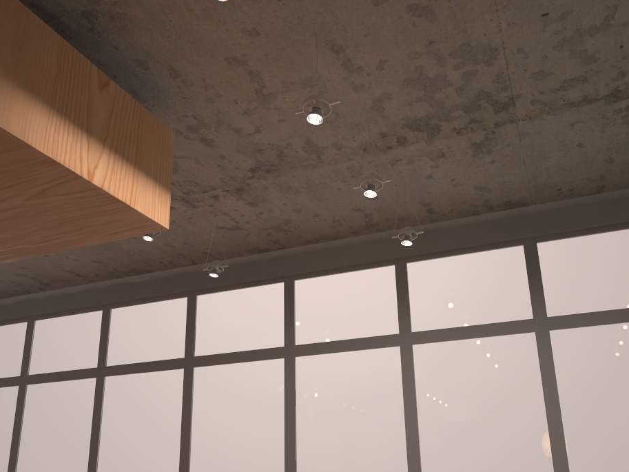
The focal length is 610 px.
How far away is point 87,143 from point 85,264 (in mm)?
3389

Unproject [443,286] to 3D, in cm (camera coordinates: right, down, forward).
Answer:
(103, 41, 483)

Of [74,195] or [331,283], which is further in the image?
[331,283]

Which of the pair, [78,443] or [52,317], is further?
[52,317]

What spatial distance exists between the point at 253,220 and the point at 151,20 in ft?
7.40

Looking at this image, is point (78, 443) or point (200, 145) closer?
point (200, 145)

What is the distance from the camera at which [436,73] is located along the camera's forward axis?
3.29 metres

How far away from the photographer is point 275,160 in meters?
4.09

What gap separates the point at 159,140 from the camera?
324 cm

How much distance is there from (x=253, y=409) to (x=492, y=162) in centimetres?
277

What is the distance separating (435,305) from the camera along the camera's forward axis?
480 centimetres

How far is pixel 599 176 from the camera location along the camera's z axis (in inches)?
172

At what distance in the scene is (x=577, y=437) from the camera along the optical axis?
4075 millimetres

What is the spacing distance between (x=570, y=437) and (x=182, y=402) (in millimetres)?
3230

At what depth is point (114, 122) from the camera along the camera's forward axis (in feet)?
9.58

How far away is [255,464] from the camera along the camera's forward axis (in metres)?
4.90

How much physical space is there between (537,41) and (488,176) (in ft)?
4.50

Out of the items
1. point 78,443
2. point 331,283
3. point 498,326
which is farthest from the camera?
point 78,443

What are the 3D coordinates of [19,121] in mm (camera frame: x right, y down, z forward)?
(-1132, -437, 2376)

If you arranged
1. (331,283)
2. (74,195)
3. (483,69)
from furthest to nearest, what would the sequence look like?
(331,283) > (483,69) > (74,195)

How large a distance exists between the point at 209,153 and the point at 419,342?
2162mm

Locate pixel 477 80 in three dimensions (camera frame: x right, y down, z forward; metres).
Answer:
(0.88, -0.83, 3.36)

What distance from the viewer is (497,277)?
469 centimetres
